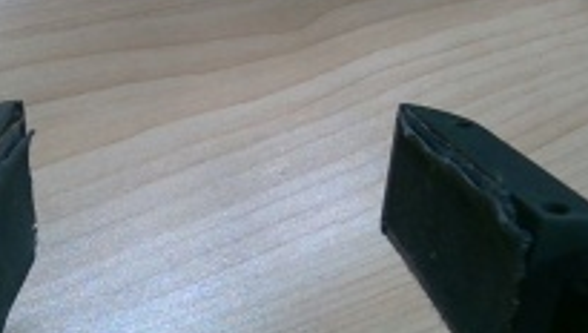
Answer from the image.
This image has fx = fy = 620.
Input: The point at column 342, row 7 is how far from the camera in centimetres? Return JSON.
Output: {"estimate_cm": 23.1}
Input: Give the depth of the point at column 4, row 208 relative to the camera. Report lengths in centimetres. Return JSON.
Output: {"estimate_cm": 8.5}
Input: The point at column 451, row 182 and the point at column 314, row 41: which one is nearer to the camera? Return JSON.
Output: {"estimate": "point at column 451, row 182"}
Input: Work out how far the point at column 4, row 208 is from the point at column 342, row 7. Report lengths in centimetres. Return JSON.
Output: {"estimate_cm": 17.0}
